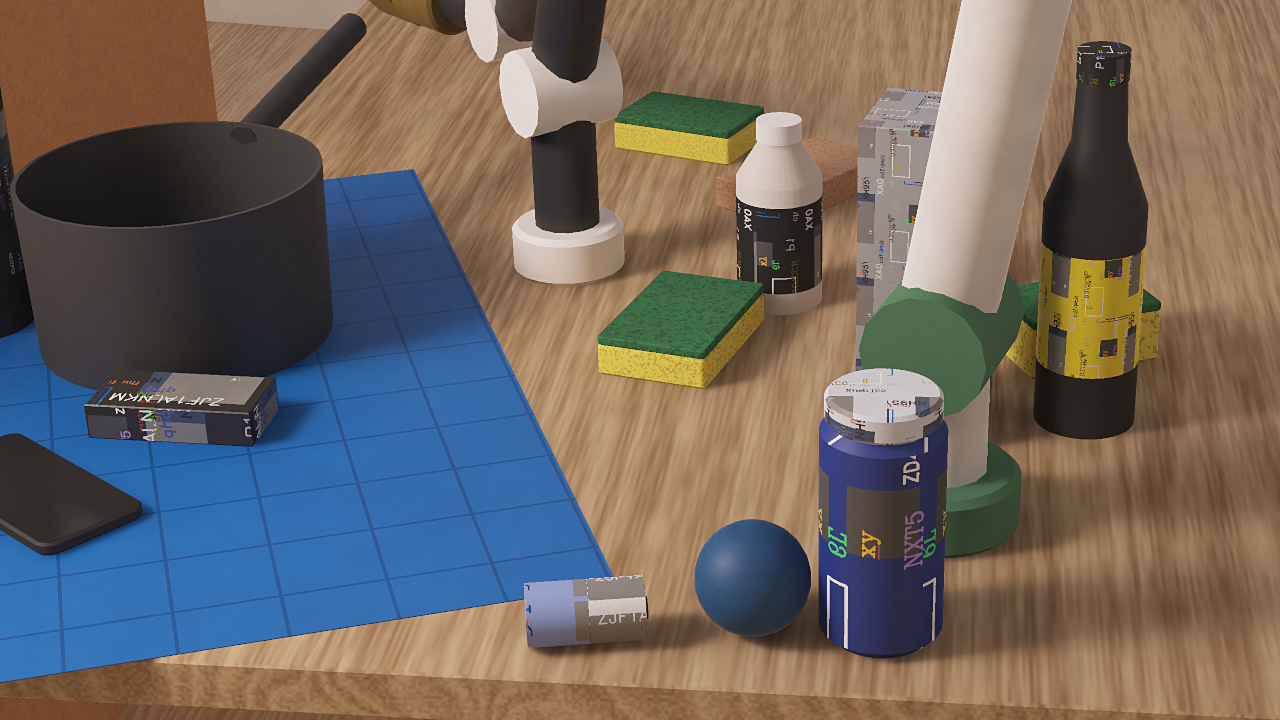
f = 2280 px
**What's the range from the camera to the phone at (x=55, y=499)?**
1.30 metres

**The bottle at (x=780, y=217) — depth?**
1.50 metres

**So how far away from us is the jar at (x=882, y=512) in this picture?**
1.10 metres

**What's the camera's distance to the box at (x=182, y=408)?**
1.37 metres

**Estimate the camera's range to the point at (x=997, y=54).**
1.11 metres

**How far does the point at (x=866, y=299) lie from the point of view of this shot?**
1.32 metres

